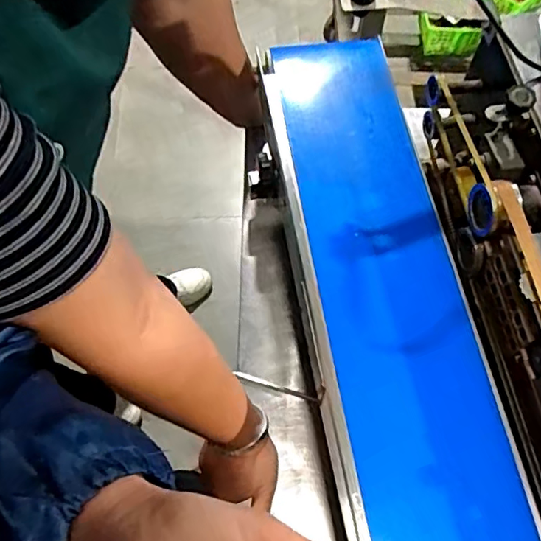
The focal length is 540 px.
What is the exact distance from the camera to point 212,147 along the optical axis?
164.2 centimetres

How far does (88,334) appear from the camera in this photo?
344mm

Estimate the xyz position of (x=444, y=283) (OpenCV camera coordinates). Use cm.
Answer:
(16.5, 1.3, 49.6)

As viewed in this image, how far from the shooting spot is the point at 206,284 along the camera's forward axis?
1.42 m

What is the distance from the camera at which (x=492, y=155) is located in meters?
0.50

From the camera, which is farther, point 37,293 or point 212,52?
point 212,52

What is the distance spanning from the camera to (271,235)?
2.343 ft

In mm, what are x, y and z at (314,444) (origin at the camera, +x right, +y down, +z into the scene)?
(49, 195, 582)

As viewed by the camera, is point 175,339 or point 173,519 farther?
point 175,339

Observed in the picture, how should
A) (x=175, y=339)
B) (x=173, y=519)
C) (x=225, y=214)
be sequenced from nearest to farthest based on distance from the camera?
(x=173, y=519), (x=175, y=339), (x=225, y=214)

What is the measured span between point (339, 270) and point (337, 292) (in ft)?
0.07

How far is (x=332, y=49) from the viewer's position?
0.66 metres

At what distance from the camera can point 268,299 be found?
2.201 ft

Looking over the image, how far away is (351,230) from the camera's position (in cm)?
53.8

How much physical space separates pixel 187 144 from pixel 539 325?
1364mm

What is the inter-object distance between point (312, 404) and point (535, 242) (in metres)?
0.30

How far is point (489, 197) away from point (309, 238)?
17.3 cm

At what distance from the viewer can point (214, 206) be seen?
1587 mm

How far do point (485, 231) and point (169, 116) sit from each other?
52.06 inches

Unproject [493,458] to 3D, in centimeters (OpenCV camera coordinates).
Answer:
(18.2, 15.3, 41.5)

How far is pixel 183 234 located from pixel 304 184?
102.4 centimetres

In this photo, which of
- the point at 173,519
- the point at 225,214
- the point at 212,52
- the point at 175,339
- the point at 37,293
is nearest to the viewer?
the point at 173,519

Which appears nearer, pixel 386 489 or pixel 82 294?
pixel 82 294
